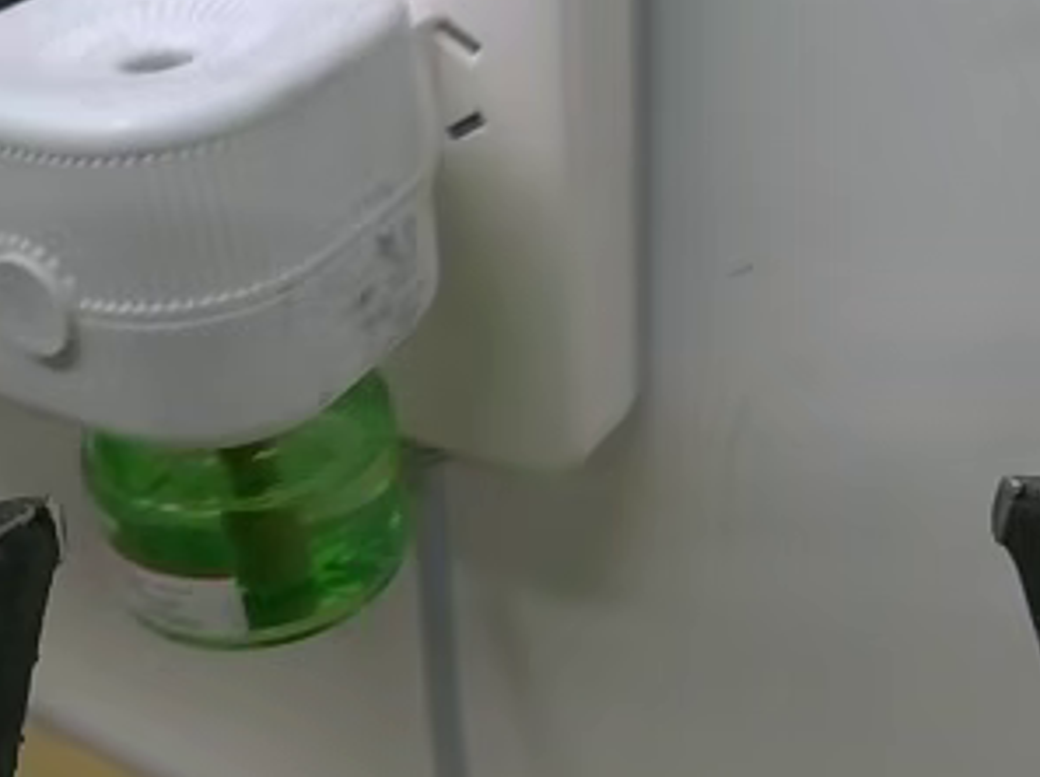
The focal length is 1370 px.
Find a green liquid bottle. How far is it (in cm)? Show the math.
Position in the image: (246, 530)
Endpoints: (112, 553), (407, 493)
Size in pixels = √((407 - 112)² + (553 - 493)²) = 301 px
Real size ≈ 4.2 cm
Depth = focal length × real size / size in pixels = 1370 × 4.2 / 301 = 19.1 cm
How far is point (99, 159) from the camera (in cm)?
13.8
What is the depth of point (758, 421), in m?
0.23
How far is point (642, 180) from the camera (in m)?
0.22
